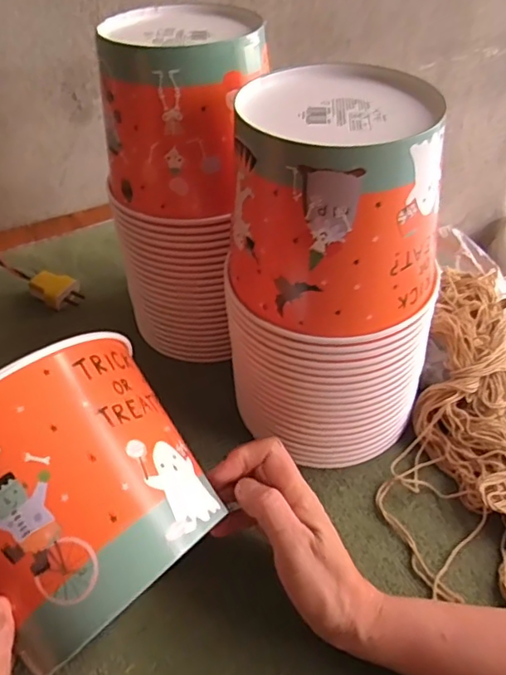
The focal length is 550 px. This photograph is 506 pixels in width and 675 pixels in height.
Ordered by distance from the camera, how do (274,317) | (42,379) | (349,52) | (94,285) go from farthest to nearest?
(349,52)
(94,285)
(274,317)
(42,379)

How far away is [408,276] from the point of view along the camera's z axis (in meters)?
0.352

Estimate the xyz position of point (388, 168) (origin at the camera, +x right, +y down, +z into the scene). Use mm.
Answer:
(77, -96, 297)

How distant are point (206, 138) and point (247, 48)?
75 millimetres

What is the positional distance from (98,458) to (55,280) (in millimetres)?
356

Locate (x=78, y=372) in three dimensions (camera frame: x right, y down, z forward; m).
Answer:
(-0.101, 0.019, 0.329)

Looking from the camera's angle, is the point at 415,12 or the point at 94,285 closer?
the point at 94,285

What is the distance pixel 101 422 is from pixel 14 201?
53.3 cm

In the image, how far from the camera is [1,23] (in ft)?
1.983

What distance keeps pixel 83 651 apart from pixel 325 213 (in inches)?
12.58

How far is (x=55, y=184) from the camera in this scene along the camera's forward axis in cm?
74.4

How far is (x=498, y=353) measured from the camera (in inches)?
18.90

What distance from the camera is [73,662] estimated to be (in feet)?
1.243

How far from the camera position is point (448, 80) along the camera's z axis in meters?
1.033

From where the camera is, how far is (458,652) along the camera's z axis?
1.078 feet

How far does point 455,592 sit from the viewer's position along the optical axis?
0.395 metres

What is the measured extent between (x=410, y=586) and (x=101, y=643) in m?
0.211

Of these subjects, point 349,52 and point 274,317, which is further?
point 349,52

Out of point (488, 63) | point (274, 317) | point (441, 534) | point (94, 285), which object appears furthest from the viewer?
point (488, 63)

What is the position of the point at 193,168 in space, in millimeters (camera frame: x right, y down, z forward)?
(-46, -133, 420)

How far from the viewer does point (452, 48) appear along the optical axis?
971 millimetres

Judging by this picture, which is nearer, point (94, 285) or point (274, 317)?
point (274, 317)

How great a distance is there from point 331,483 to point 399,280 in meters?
0.193
